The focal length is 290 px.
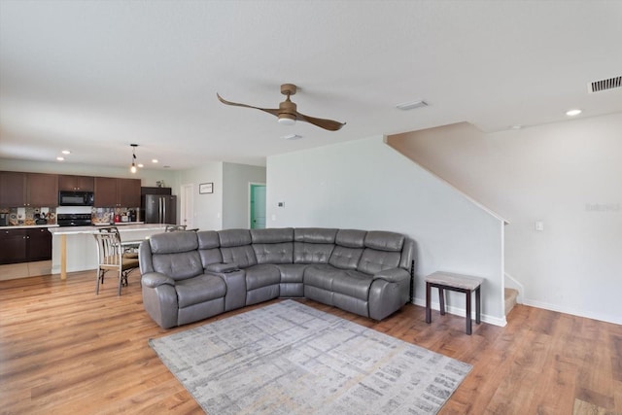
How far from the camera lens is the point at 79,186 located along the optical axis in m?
7.57

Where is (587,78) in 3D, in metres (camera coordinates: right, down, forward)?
(2.36, -1.10, 2.45)

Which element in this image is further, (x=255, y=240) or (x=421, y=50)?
(x=255, y=240)

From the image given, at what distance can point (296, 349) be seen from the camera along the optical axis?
2.83 metres

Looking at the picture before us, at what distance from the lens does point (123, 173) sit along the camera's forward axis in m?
8.54

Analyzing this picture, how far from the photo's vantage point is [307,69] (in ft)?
7.52

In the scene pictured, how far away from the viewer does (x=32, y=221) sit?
725 centimetres

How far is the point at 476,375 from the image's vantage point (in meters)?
2.42

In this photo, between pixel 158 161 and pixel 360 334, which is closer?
pixel 360 334

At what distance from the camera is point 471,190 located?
4566mm

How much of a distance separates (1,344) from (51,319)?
2.02ft

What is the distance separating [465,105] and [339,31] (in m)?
2.02

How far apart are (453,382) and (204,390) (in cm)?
197

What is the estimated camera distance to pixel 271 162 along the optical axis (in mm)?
6402

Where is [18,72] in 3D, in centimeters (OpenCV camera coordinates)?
(-236, -109, 232)

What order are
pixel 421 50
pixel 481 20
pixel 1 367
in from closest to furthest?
1. pixel 481 20
2. pixel 421 50
3. pixel 1 367

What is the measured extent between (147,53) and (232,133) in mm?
2332

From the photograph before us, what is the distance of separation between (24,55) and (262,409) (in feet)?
9.98

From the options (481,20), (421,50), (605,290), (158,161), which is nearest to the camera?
(481,20)

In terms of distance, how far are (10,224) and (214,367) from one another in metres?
7.87

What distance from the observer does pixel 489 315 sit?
354 centimetres

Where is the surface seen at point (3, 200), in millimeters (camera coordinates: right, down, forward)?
(-7081, -157, 6605)

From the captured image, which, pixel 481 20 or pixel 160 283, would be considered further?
pixel 160 283
